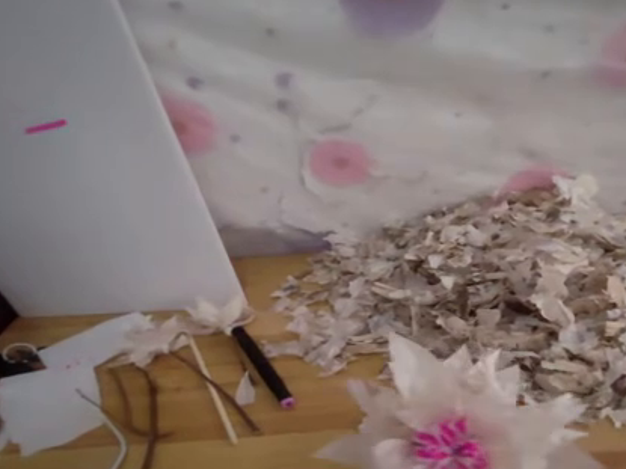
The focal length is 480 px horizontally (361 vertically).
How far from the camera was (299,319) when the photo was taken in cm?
54.9

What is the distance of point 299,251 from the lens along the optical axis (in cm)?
69.3

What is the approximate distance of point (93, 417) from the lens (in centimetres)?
46.8

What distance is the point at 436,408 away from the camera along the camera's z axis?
17.0cm

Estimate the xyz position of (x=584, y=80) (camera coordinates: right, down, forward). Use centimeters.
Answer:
(28.3, -21.2, 49.0)

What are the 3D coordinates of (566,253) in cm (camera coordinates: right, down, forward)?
(25.0, 2.2, 43.6)

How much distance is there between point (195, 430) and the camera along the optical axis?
0.428m

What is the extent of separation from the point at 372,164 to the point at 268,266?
0.235 m

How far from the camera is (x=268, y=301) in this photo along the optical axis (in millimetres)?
598

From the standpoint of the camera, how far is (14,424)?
48.2 cm

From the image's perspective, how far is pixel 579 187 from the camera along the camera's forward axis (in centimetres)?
54.4

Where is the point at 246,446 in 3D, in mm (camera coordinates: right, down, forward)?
(-59, 244, 399)

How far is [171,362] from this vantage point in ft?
1.702

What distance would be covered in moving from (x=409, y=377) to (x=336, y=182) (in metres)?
0.454

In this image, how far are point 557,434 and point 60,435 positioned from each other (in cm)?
47.3

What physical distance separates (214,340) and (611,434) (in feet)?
1.344
